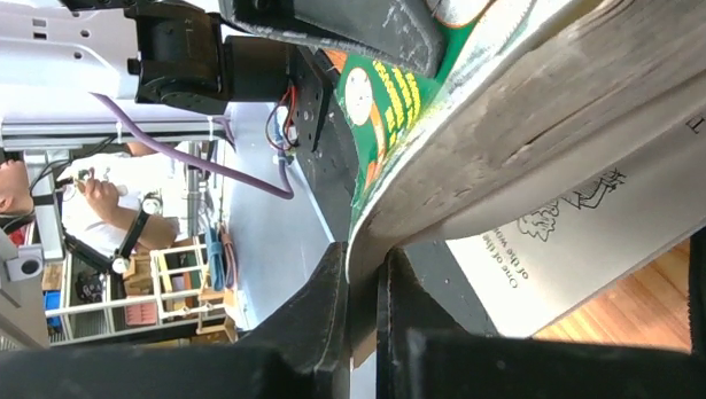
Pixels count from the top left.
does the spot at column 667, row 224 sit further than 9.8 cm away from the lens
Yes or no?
Yes

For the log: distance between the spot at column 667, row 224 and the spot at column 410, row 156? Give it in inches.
3.6 in

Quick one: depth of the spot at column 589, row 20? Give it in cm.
8.8 cm

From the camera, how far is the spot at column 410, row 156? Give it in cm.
10.3 cm

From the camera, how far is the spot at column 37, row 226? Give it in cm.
80.3 cm

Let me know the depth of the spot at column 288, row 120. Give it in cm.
49.6 cm

